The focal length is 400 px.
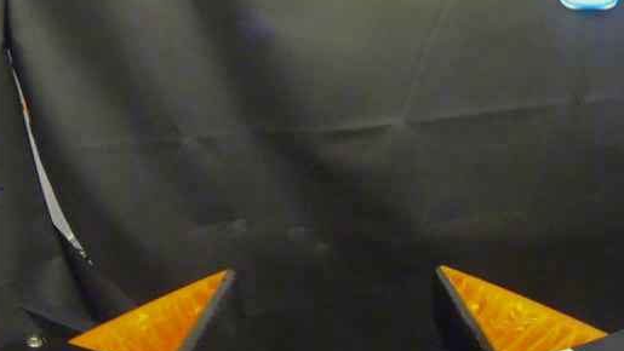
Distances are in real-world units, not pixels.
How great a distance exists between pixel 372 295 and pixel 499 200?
12.01 inches

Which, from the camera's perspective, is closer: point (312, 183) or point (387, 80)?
point (387, 80)

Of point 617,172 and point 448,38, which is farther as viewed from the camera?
point 617,172

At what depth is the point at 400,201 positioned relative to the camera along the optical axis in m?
0.635

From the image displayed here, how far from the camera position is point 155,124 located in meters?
0.560

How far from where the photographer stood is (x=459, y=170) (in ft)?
2.007

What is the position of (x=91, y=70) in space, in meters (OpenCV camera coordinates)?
(-0.328, -0.160, 0.501)

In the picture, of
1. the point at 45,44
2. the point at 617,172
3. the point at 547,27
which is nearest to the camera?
the point at 45,44

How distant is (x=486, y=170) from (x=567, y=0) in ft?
1.158

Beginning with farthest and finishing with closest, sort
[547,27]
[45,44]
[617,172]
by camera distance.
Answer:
[617,172] > [547,27] > [45,44]

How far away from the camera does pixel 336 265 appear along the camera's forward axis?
686 millimetres

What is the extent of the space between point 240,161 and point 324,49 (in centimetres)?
23.2

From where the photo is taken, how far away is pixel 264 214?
2.116 ft

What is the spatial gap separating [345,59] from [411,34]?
0.107m

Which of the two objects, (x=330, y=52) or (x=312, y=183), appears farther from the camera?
(x=312, y=183)

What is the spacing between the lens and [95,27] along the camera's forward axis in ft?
1.557

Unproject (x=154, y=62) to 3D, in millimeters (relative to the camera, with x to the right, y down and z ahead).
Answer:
(-232, -178, 521)

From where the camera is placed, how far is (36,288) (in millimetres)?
501

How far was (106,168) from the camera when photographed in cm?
56.4

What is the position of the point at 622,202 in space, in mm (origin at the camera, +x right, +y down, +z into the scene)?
(595, 92, 603)

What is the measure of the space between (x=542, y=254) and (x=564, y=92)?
14.12 inches

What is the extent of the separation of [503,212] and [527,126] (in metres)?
0.178

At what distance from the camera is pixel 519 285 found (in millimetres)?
696
